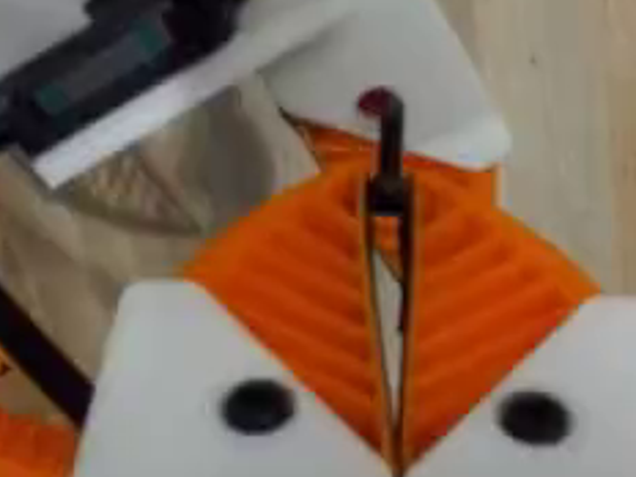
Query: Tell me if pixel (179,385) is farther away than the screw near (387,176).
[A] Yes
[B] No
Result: [B]
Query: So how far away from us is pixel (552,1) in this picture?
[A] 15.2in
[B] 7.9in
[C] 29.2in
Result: [A]
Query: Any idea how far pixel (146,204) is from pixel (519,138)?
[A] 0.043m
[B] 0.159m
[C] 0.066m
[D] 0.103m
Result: [B]
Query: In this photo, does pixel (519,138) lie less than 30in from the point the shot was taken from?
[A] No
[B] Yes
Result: [B]
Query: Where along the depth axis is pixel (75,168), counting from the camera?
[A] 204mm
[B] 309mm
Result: [A]
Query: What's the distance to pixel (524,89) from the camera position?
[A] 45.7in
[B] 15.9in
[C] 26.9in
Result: [B]
